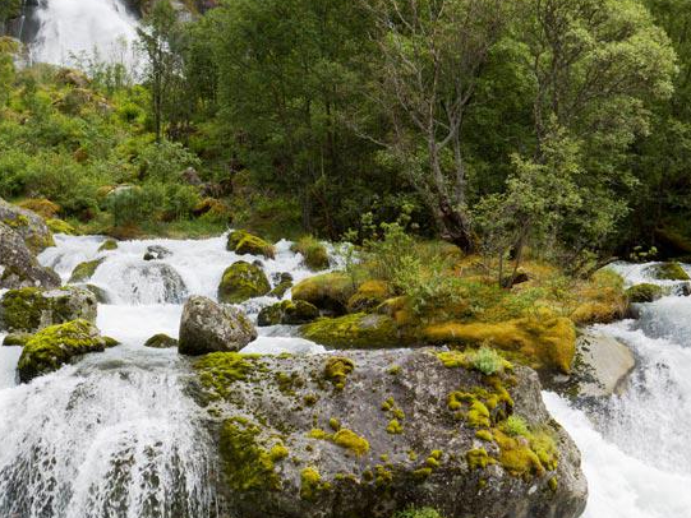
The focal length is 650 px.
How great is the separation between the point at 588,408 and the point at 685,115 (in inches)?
624

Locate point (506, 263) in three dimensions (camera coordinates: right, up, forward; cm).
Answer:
(395, -11, 1648)

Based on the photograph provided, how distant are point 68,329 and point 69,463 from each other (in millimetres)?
3419

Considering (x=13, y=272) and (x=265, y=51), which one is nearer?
(x=13, y=272)

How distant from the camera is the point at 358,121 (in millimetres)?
21950

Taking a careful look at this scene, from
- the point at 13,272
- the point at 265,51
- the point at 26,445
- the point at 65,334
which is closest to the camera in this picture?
the point at 26,445

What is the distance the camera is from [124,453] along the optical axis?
311 inches

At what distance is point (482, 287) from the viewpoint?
14257mm

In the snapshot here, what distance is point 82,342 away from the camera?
1065cm

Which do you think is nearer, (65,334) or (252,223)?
(65,334)

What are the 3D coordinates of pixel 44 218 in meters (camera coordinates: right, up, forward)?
(-11.31, 1.51, 23.56)

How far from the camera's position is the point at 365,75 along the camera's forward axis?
22.3m

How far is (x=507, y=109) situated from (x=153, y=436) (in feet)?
57.7

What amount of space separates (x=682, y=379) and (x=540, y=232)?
6.15 metres

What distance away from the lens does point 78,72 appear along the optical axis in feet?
158

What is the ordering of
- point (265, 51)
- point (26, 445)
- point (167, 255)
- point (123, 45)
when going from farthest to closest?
point (123, 45)
point (265, 51)
point (167, 255)
point (26, 445)

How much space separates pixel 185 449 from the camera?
801 cm

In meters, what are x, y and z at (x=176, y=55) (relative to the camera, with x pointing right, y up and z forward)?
(-9.59, 11.55, 36.23)

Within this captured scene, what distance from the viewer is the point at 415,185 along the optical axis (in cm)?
1824

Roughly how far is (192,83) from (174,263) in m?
20.1

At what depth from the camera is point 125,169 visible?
30.9 m

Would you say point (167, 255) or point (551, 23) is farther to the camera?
point (167, 255)

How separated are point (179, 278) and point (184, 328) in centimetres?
786
